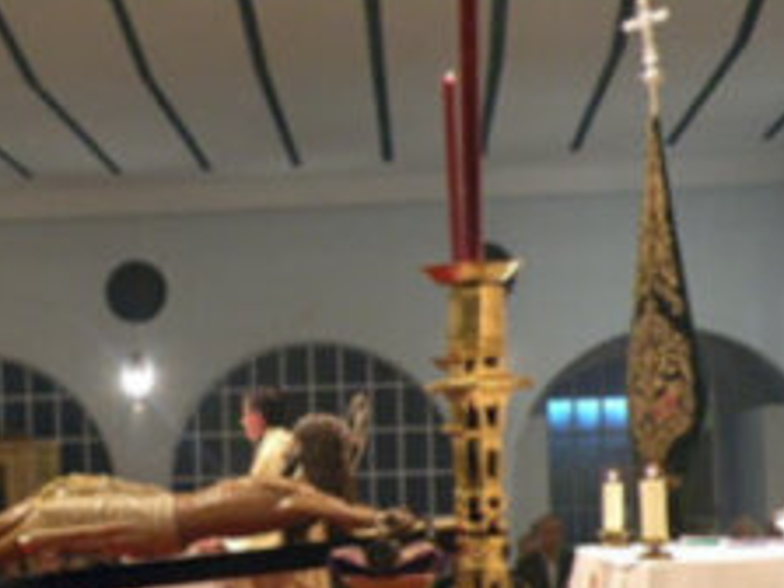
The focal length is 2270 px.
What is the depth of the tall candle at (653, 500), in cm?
760.0
